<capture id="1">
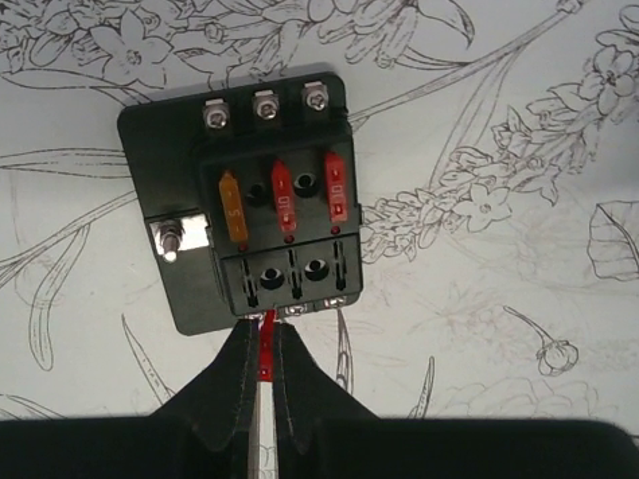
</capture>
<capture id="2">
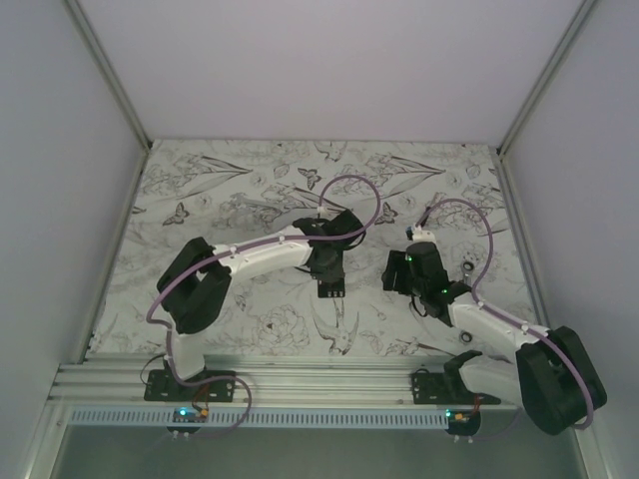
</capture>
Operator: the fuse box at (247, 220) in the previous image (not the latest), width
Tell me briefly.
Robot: Probably around 0.070 m.
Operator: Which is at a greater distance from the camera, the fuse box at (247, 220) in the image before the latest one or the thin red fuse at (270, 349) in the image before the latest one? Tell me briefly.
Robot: I think the fuse box.
